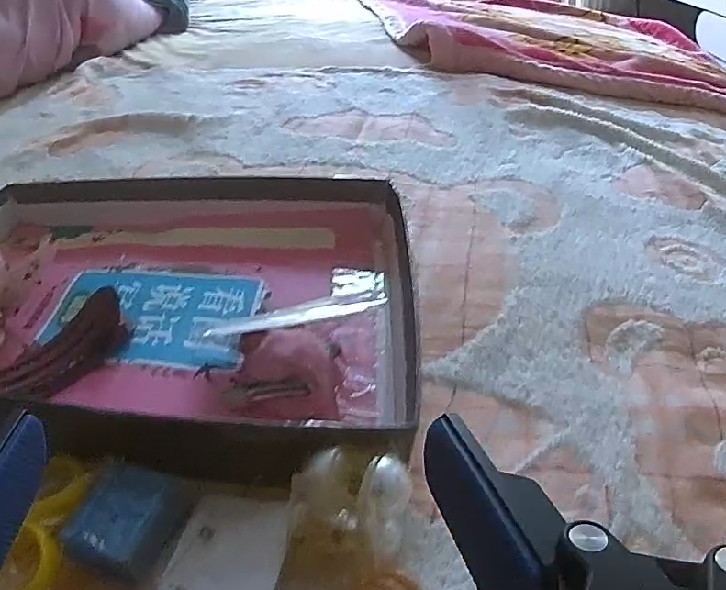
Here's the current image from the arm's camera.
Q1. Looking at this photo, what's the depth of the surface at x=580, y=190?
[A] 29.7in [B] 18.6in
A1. B

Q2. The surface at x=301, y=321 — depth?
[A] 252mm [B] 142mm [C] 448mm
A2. A

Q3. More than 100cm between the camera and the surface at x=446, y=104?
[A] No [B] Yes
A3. A

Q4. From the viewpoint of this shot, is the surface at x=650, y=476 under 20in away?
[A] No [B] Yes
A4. B

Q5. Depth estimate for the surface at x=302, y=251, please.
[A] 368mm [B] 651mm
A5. A

